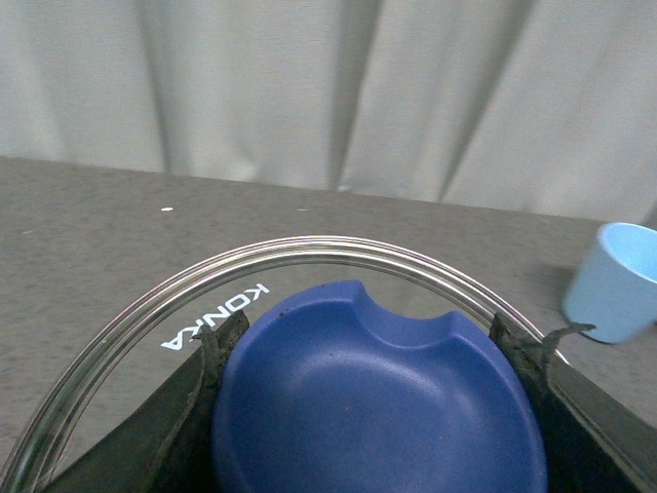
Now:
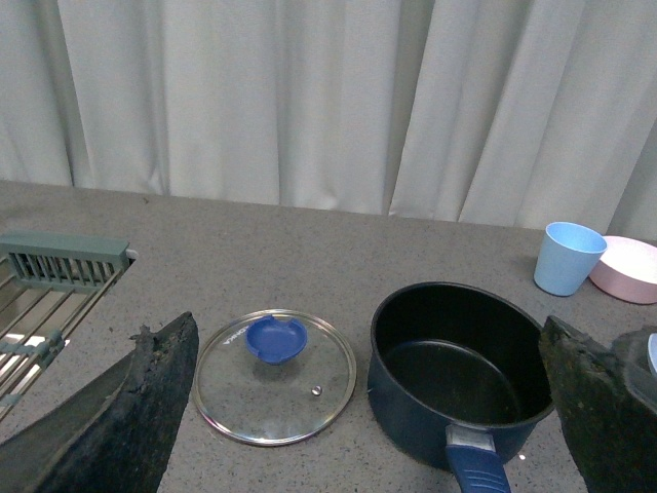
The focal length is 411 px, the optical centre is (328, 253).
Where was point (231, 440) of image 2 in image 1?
out of view
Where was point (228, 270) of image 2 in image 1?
[34, 308]
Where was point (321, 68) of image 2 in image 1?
out of view
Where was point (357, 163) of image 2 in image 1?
[286, 108]
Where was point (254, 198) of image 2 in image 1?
[121, 161]
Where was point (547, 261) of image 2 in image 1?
[594, 287]
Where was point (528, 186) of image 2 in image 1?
[550, 153]
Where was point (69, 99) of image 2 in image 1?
out of view
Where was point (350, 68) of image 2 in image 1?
out of view
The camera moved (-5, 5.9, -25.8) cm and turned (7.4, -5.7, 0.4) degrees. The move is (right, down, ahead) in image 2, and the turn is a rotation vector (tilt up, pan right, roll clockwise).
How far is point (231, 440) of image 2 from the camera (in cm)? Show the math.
In image 1: out of view, so can't triangulate
Depth ≈ 36.2 cm
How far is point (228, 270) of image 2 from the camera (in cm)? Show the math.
In image 1: (34, 308)
Lens distortion: small
Without the rotation = (34, 308) rotated by (-7.4, 5.7, -0.4) degrees = (86, 360)
Parallax in x = 86 − 228 = -142 px
Pixels from centre = 86 − 328 = -242 px
Depth = (focal length × move right − pixels from centre × move ahead) / parallax = (411 × (-5) − (-242) × (-25.8)) / (-142) = (-2055 − 6243.6) / (-142) = -8298.6 / (-142) = 58.4 cm
